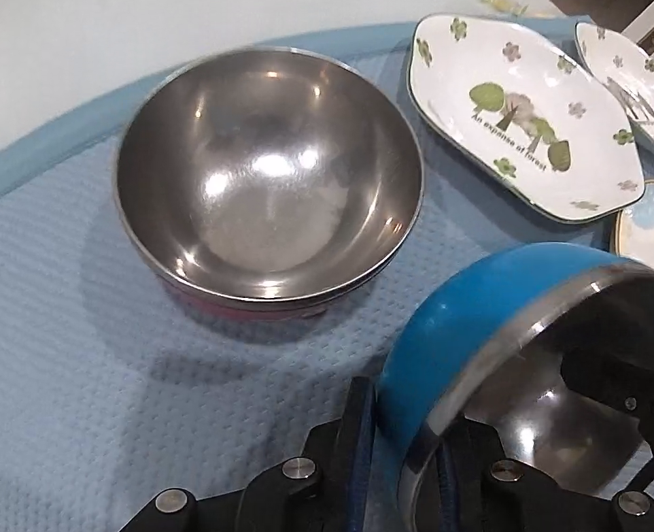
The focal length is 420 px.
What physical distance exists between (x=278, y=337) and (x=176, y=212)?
7.0cm

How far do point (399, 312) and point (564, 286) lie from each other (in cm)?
12.0

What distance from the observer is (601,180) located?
9.53 inches

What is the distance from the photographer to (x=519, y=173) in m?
0.243

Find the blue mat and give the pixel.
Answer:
[32,373]

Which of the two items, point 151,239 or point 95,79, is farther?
point 95,79

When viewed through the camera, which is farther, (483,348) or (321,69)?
(321,69)

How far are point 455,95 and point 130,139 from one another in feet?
0.699

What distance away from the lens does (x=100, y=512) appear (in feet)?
0.457

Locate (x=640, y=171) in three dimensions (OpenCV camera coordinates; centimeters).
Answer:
(21.9, -7.2, 23.1)

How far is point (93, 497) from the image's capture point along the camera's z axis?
0.464 feet

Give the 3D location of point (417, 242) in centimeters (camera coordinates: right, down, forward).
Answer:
(4.7, -1.2, 21.6)

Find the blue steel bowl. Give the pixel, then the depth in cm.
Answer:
(474, 318), 8.9 cm

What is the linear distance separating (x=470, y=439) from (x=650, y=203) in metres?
0.289

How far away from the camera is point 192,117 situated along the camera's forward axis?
0.536 ft

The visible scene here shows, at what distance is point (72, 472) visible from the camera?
14.3cm

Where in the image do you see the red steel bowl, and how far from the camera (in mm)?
(270, 169), 186 mm

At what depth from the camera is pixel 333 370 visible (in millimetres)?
183

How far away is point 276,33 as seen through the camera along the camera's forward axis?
271 millimetres

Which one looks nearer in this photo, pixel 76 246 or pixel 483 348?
pixel 483 348
